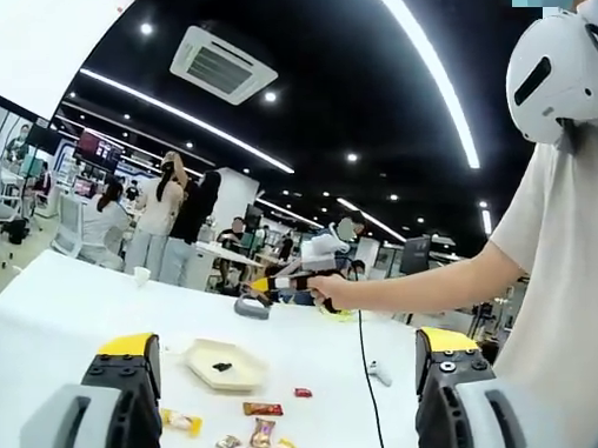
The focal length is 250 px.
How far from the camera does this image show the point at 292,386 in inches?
21.85

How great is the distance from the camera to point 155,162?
5378 mm

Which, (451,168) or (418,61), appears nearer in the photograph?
(418,61)

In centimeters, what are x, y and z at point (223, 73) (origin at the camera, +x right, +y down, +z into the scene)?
(-72.2, -147.2, 203.0)

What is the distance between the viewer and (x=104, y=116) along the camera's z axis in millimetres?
4095

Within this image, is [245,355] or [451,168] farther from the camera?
[451,168]

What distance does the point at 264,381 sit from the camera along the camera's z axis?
0.539 m

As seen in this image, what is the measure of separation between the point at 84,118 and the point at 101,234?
548.4 centimetres

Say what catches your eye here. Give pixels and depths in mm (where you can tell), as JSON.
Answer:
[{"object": "grey tape dispenser", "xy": [252, 307], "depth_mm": 1066}, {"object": "black cable", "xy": [369, 381]}, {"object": "small red candy", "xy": [303, 393], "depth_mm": 517}, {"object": "white table", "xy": [52, 305]}, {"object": "pale shallow tray", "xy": [224, 363], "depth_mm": 539}]

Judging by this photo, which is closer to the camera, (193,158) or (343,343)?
(343,343)

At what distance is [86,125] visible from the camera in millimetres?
4180

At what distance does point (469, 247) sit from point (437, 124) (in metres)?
4.448

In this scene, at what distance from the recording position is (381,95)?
224.6 centimetres

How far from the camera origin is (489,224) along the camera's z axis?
3.985 metres

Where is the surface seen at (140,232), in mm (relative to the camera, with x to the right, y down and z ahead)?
(-1515, 87, 2049)

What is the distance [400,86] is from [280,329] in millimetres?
2305

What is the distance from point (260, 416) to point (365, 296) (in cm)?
32.5

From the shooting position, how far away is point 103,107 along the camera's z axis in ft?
12.920
